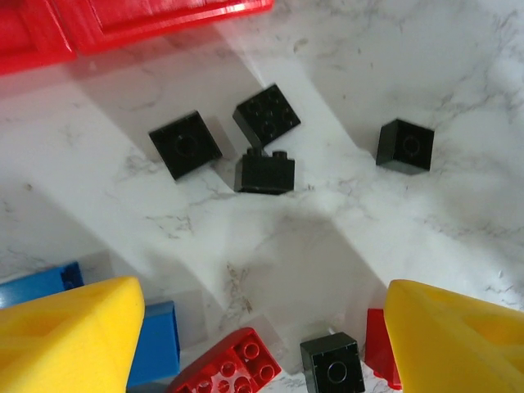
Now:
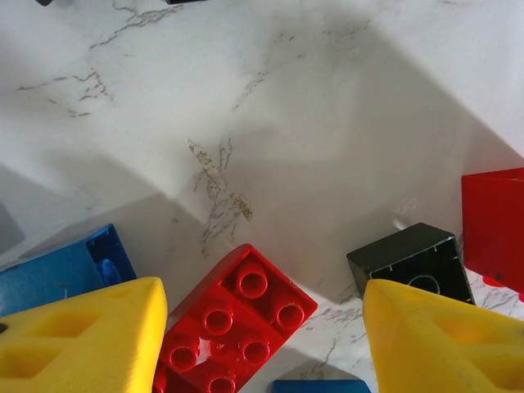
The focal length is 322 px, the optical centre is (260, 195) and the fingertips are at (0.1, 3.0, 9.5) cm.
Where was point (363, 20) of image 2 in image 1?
[327, 218]
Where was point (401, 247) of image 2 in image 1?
[329, 343]
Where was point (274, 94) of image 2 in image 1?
[277, 246]
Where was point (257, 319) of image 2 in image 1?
[247, 373]
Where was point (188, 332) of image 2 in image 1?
[210, 373]
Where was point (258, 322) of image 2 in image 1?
[247, 374]
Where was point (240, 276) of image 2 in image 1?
[244, 345]
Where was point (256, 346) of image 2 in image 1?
[245, 388]
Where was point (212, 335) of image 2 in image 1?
[222, 377]
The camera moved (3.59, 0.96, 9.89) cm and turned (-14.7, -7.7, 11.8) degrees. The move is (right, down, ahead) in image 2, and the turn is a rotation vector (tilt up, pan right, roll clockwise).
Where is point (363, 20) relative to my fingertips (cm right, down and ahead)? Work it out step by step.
Same point in image 1: (327, 218)
Lens distortion: small
With the camera's turn undone = (327, 218) rotated by (14.7, 7.7, -11.8) degrees = (370, 114)
Disparity in y = 114 − 20 = 94 px
Pixels from centre = 114 − 195 = -81 px
Depth = (focal length × move down − pixels from centre × move ahead) ÷ disparity = (322 × 0.96 − (-81) × 9.89) ÷ 94 = (309.12 − (-801.09)) ÷ 94 = 1110.21 ÷ 94 = 11.8 cm
Right of the camera = (x − centre x) × depth ÷ focal length = (363 − 260) × 11.8 ÷ 322 = 3.8 cm
Down from the camera = (y − centre y) × depth ÷ focal length = (20 − 195) × 11.8 ÷ 322 = -6.4 cm
Offset = (right, down, depth) − fingertips = (3.8, -6.4, 11.8) − (0.1, 3.0, 9.5) = (3.7, -9.4, 2.3) cm
Would the fingertips close on that exact spot? no
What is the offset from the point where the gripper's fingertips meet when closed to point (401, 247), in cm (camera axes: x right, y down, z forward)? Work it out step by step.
Same point in image 1: (329, 343)
Lens distortion: small, but the parallax is too slight for a reliable depth
Depth by eye ≈ 10.9 cm
Right of the camera = (x − centre x) × depth ÷ focal length = (401 − 260) × 10.9 ÷ 322 = 4.8 cm
Down from the camera = (y − centre y) × depth ÷ focal length = (247 − 195) × 10.9 ÷ 322 = 1.8 cm
Offset = (right, down, depth) − fingertips = (4.8, 1.8, 10.9) − (0.1, 3.0, 9.5) = (4.7, -1.2, 1.4) cm
Would the fingertips close on that exact spot? no
